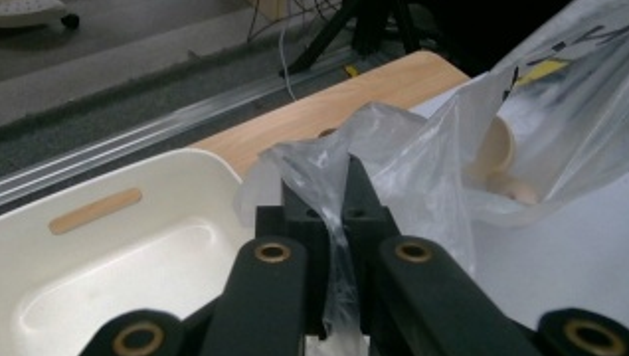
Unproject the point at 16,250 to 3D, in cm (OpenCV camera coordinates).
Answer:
(-21.4, 5.2, 29.1)

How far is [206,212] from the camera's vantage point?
0.383 m

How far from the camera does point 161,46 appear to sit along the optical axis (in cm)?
150.9

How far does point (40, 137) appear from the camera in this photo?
118.9 cm

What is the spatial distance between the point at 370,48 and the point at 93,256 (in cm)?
144.0

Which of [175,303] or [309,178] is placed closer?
[309,178]

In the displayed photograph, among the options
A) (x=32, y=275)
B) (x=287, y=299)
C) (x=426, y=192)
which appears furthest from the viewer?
(x=32, y=275)

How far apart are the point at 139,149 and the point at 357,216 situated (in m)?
1.248

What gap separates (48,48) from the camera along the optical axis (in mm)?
1421

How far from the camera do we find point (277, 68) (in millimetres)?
1518

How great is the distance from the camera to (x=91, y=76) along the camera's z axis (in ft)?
4.483

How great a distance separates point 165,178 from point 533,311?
0.332 m

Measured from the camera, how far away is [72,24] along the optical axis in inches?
58.67

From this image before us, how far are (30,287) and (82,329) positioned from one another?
0.176 feet

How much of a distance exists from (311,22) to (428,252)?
5.814ft

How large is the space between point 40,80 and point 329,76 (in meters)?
0.977

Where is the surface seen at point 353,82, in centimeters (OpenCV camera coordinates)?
(5.1, -13.2, 59.1)

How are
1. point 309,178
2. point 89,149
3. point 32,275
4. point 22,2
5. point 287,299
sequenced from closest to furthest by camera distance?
point 287,299 < point 309,178 < point 32,275 < point 89,149 < point 22,2

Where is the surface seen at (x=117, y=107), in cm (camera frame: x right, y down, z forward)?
(-62.5, -22.3, 130.0)

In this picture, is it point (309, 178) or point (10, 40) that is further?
point (10, 40)

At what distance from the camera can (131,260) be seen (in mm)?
360

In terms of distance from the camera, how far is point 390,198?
0.447 ft

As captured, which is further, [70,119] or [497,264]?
[70,119]
